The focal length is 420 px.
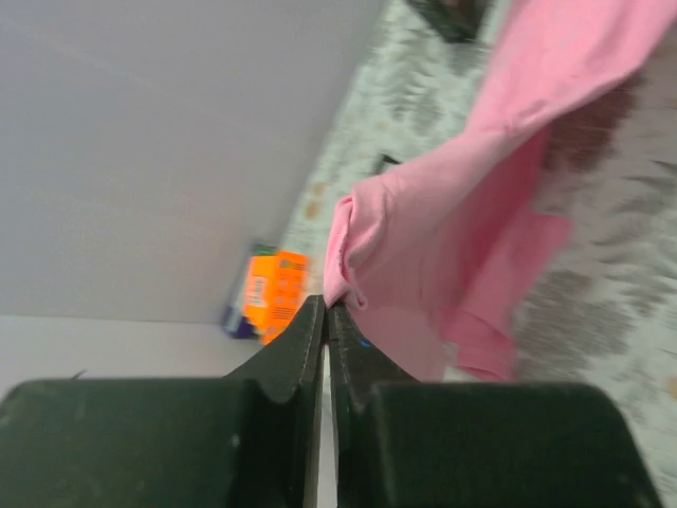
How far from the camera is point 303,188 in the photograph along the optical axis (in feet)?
2.626

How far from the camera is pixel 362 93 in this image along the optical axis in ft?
2.347

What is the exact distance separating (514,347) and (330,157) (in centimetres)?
44.8

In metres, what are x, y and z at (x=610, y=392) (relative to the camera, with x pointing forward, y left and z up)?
(0.404, -0.277, -0.132)

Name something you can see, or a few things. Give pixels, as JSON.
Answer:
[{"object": "cloth", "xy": [444, 243]}]

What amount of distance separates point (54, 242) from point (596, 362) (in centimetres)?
70.3

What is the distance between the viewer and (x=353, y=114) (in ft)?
2.371

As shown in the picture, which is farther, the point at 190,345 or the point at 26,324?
the point at 190,345

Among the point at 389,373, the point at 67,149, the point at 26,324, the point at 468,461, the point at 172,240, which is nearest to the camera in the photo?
the point at 468,461

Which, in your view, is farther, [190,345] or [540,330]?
[190,345]

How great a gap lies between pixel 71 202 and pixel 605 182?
2.217 feet

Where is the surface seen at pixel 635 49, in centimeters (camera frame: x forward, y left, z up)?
(32.4, -24.1, 16.5)

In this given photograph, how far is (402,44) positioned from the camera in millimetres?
666

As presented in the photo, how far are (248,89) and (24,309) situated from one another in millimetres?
475

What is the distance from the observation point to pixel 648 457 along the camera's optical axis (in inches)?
14.82

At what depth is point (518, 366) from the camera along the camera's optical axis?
0.467 m

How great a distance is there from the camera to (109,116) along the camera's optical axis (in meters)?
0.565

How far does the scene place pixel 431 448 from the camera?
0.100 feet
